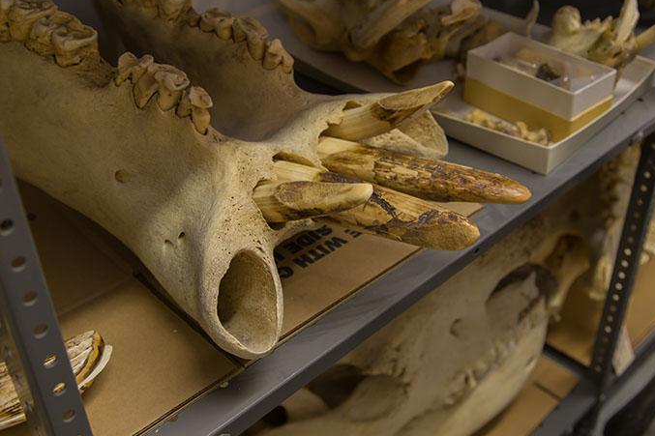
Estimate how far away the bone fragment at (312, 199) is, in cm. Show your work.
Edge pixels: (252, 199), (371, 196)
Physical size: about 11.9 cm
Size in the image = sqrt((371 - 252)^2 + (199 - 196)^2) = 119 px
Focal length: about 750 px
Distance from the camera = focal length * physical size / size in the image = 750 * 11.9 / 119 = 75.0 cm
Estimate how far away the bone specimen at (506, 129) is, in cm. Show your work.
Edge pixels: (464, 114), (549, 140)
Physical size: about 13.7 cm
Size in the image = sqrt((549 - 464)^2 + (140 - 114)^2) = 89 px
Distance from the camera = focal length * physical size / size in the image = 750 * 13.7 / 89 = 115.4 cm
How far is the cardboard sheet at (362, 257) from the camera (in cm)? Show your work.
Edge pixels: (281, 337), (480, 205)
Physical size: about 30.0 cm
Size in the image = sqrt((480 - 281)^2 + (337 - 205)^2) = 239 px
Distance from the camera = focal length * physical size / size in the image = 750 * 30.0 / 239 = 94.1 cm
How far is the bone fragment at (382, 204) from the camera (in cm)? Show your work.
Edge pixels: (275, 177), (478, 240)
Physical size: about 22.1 cm
Size in the image = sqrt((478 - 275)^2 + (240 - 177)^2) = 213 px
Distance from the camera = focal length * physical size / size in the image = 750 * 22.1 / 213 = 77.8 cm
